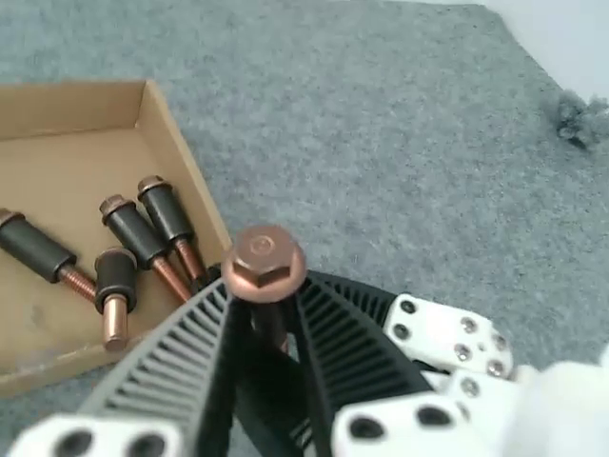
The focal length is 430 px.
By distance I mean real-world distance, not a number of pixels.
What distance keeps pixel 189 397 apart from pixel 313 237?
0.210 m

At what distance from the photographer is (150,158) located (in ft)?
0.886

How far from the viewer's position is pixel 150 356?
8.9cm

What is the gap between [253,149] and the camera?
1.028ft

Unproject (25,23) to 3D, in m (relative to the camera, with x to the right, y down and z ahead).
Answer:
(-0.197, -0.146, 0.303)

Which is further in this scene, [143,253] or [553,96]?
[553,96]

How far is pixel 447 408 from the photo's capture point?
0.073 meters

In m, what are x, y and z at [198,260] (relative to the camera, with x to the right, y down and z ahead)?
(-0.059, 0.018, 0.243)

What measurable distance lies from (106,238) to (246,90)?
0.565 feet

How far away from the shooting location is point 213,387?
83mm

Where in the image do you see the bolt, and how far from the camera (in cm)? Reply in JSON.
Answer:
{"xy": [265, 263], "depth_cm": 9.8}

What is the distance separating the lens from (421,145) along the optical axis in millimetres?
383

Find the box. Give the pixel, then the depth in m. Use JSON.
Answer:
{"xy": [177, 162], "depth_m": 0.244}

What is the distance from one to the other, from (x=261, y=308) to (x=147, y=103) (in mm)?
198

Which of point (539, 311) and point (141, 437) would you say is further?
point (539, 311)

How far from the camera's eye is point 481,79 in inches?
19.20

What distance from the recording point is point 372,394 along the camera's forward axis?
0.262ft

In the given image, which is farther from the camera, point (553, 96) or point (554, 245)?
point (553, 96)

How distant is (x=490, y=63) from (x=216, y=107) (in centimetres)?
36.6
